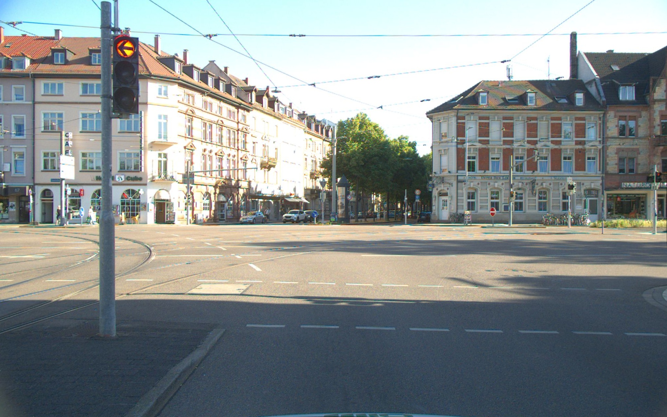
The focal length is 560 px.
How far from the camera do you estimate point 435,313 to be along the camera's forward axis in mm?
8049

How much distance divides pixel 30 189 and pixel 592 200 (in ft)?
188

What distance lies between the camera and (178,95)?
58892 millimetres

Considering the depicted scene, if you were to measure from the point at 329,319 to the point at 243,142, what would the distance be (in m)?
69.3

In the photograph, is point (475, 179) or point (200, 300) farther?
point (475, 179)

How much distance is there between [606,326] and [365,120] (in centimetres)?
6394

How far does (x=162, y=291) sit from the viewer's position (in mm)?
9375

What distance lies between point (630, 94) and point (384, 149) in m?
27.4

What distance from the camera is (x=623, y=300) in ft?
31.2

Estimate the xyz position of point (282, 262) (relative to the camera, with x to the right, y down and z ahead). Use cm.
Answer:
(-145, 140, 1428)

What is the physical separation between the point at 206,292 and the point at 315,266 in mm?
4660

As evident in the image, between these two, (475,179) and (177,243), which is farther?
(475,179)

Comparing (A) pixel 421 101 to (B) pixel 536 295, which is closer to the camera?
(B) pixel 536 295

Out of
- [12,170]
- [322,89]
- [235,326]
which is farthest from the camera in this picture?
[12,170]

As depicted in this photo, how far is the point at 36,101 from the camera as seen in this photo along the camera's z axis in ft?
187

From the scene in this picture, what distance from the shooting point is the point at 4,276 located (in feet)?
37.0

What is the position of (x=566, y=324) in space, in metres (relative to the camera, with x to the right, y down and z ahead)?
(3.01, 1.50, 7.41)

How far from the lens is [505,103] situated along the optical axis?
2306 inches

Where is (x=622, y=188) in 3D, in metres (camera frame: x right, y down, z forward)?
(28.36, -1.60, 56.08)

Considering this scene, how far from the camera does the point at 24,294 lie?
906cm

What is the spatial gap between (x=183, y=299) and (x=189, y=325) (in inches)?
68.0

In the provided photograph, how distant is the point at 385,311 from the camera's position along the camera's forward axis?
8.09 meters

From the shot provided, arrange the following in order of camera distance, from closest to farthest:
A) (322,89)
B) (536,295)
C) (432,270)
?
1. (536,295)
2. (432,270)
3. (322,89)
